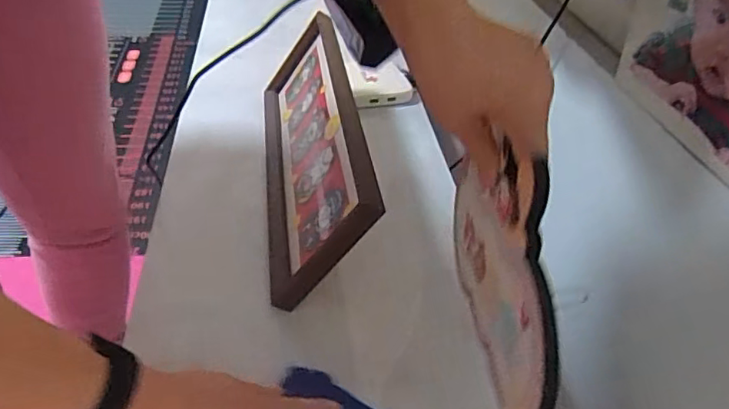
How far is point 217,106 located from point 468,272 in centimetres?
47.8

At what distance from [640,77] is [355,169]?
0.28 metres

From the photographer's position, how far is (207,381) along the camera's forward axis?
0.41m

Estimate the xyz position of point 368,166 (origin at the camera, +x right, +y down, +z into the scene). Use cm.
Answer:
(0.2, -3.4, 51.6)

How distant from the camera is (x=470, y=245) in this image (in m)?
0.46

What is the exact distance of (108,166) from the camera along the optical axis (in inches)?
22.54

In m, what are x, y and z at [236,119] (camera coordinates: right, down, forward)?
(-0.184, -0.122, 0.783)

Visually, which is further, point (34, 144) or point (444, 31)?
point (34, 144)

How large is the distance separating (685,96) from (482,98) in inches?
10.07

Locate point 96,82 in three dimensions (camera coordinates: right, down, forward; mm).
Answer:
(-272, -124, 538)

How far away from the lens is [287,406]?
441mm

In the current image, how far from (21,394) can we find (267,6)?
1.12 metres

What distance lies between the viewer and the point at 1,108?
48.6 cm

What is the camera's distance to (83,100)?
20.96 inches

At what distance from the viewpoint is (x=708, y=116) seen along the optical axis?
1.568 feet

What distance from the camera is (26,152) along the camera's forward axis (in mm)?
506

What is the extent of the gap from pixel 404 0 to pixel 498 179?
0.423 feet

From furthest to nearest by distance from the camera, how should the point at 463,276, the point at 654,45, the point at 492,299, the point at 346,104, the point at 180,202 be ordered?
the point at 180,202
the point at 346,104
the point at 654,45
the point at 463,276
the point at 492,299

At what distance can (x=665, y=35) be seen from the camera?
51.1cm

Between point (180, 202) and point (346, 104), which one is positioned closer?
point (346, 104)

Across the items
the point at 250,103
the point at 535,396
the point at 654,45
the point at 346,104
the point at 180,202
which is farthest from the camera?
the point at 250,103

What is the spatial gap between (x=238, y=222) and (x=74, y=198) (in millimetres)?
186

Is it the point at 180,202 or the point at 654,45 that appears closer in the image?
the point at 654,45
